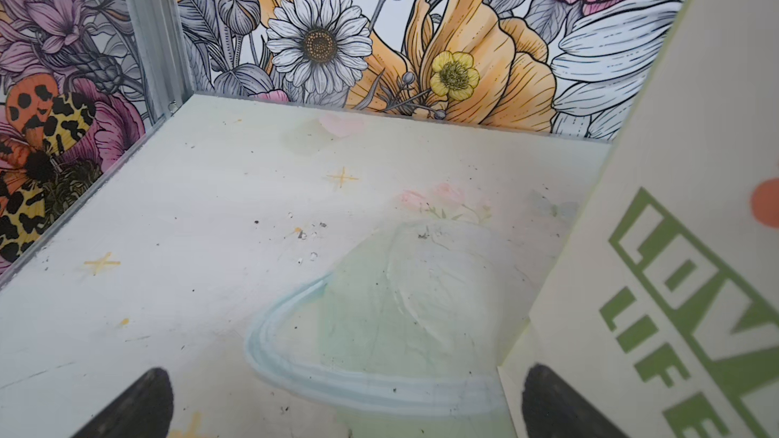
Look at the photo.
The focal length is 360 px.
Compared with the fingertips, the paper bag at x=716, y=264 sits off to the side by ten centimetres to the right.
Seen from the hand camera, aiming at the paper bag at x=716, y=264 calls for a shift up.
